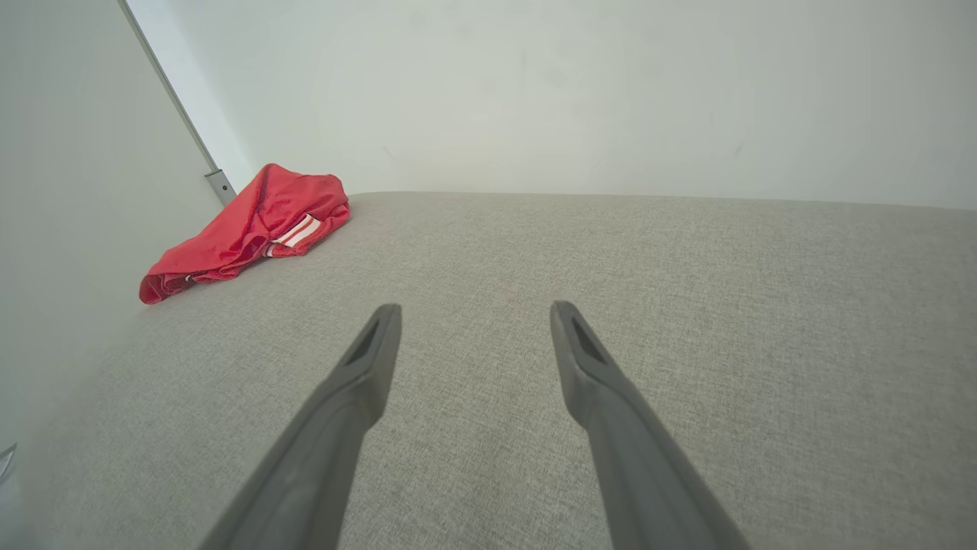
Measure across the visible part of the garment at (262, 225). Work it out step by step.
True span ≈ 24.3 cm
Endpoints: (163, 300), (331, 175)
Span in the image = √((331 - 163)² + (300 - 175)²) = 209 px
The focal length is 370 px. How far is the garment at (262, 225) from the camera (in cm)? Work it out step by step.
Depth = focal length · true span / span in the image = 370 · 24.3 / 209 = 43.0 cm
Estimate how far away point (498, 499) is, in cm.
15.4
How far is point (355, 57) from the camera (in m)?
0.636
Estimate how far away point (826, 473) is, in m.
0.131
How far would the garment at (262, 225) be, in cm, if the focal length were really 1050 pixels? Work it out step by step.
Depth = focal length · true span / span in the image = 1050 · 24.3 / 209 = 122.1 cm
